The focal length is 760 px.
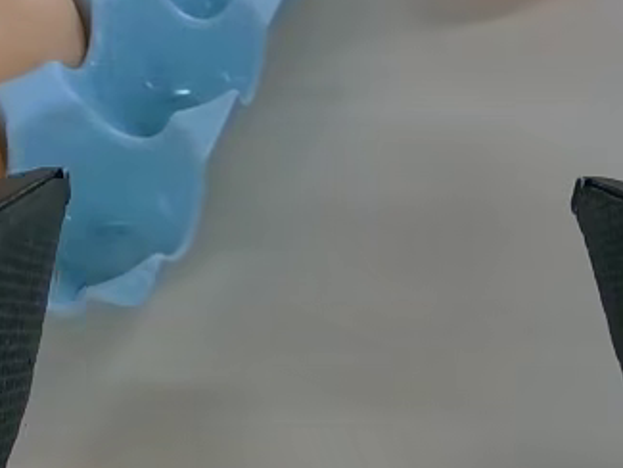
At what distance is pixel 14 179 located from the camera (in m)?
0.09

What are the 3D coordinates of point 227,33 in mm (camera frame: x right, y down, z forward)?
(-23, -54, 199)

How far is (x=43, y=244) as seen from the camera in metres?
0.09

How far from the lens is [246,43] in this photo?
200mm

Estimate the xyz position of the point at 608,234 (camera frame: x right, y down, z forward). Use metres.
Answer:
(0.038, 0.000, 0.099)

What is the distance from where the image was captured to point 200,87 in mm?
203

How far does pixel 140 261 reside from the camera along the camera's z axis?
0.17m

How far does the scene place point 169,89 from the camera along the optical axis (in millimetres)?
202

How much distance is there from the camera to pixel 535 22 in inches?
8.80

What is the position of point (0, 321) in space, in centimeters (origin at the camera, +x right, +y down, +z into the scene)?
(-3.1, 0.9, 7.6)

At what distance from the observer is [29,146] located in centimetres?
16.7

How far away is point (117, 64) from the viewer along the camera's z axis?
0.19m
